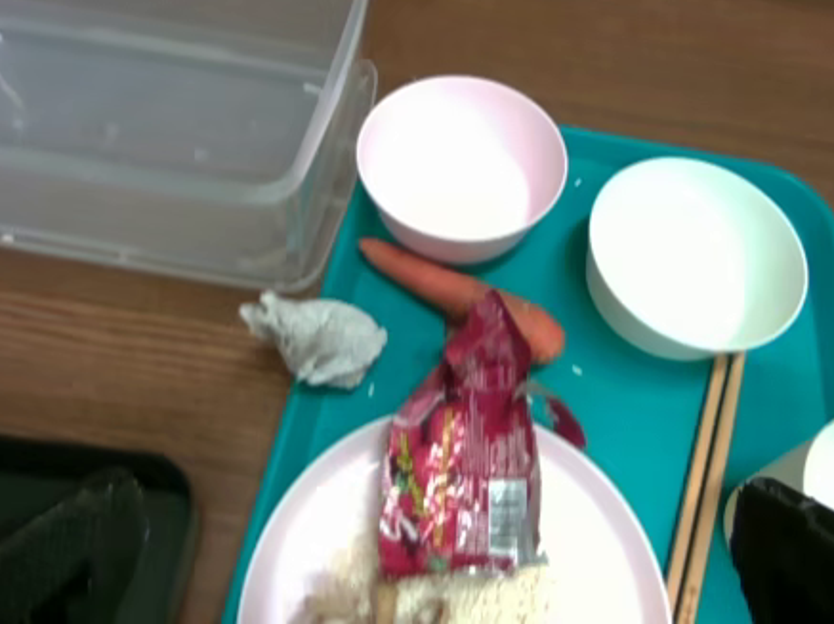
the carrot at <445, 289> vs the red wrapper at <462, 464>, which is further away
carrot
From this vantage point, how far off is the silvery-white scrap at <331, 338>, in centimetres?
29.6
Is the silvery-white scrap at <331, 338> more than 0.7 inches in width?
Yes.
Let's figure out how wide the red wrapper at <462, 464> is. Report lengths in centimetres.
6.6
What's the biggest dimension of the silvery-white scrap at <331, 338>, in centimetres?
6.2
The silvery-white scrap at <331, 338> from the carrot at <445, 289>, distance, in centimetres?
7.3
